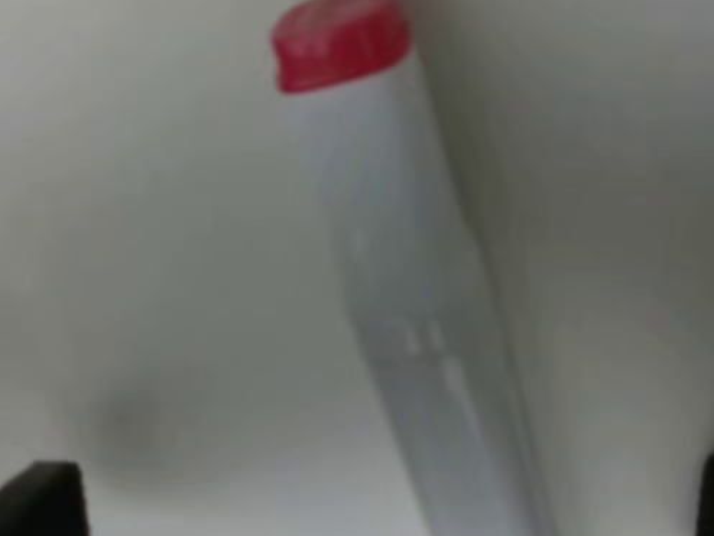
Q1. What's the depth of the surface at 16,224 in this frame? (Unit: centimetres)
A1. approximately 12.2cm

Q2. What is the depth value of the surface at 578,18? (Unit: centimetres)
A2. approximately 10.2cm

Q3. What is the direct line distance between the surface at 104,80 and the surface at 119,13? (Unit: centimetres)
A3. approximately 0.9cm

Q4. Report the depth value at the surface at 7,10. (Unit: centimetres)
A4. approximately 10.6cm

